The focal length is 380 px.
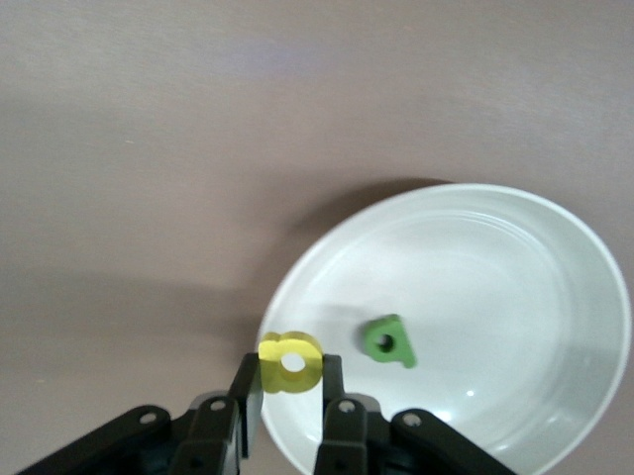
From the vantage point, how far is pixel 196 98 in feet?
0.578

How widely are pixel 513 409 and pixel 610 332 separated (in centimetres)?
7.1

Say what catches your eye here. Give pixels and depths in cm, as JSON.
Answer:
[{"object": "beige plate", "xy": [555, 248], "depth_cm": 19.4}]

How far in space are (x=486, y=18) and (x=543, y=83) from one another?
0.138ft

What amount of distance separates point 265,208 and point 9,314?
14.8 cm

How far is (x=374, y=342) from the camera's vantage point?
21.2 centimetres

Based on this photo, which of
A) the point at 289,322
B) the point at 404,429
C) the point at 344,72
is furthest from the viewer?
the point at 289,322

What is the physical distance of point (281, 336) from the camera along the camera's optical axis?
14.8 cm

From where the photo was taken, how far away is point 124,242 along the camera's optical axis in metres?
0.194

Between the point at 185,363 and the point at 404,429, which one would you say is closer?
the point at 404,429

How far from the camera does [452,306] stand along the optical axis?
211 mm

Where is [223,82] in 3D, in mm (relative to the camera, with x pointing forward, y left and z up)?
(175, 44, 72)

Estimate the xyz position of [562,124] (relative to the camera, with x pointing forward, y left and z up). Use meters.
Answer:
(0.190, -0.122, 0.058)

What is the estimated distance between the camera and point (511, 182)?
198mm

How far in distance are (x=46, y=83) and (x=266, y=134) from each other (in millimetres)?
100

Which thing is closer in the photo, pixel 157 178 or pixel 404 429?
pixel 404 429

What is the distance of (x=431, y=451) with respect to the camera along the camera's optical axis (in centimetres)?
9.6

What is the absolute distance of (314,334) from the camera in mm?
209
